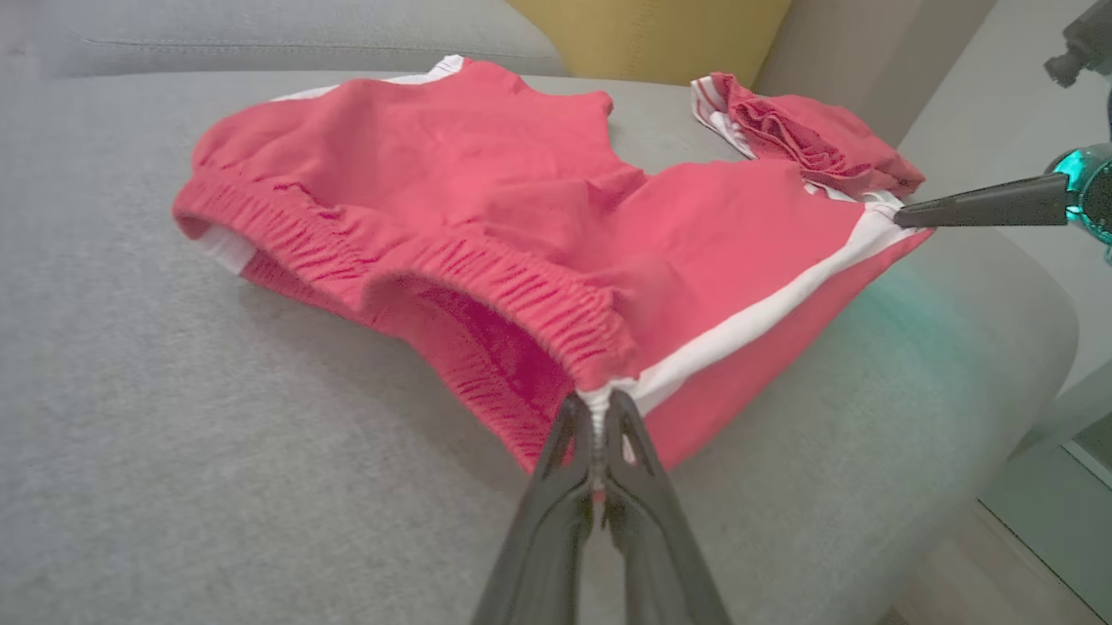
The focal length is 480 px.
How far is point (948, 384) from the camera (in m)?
0.304
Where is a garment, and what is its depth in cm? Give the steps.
Position in the image: (439, 186)
Edges: (200, 243), (864, 288)
Size in pixels = sqrt((864 - 200)^2 + (288 - 243)^2) = 666 px
Physical size: about 30.5 cm
Depth = focal length * physical size / size in pixels = 480 * 30.5 / 666 = 22.0 cm
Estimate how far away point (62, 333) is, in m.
0.152
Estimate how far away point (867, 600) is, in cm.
20.3
